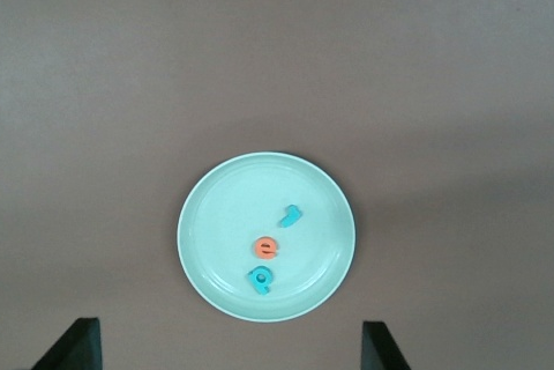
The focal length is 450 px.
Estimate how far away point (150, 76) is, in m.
0.489
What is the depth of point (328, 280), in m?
0.514
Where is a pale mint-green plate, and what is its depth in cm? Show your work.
Pixel: (237, 206)
Opposite edges: (178, 237), (354, 237)
Size in the image = 354 − 178 = 176 px
Physical size ≈ 19.8 cm
Distance from the camera = focal length × physical size ÷ size in the image = 450 × 19.8 ÷ 176 = 50.6 cm
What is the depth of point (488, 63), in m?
0.487
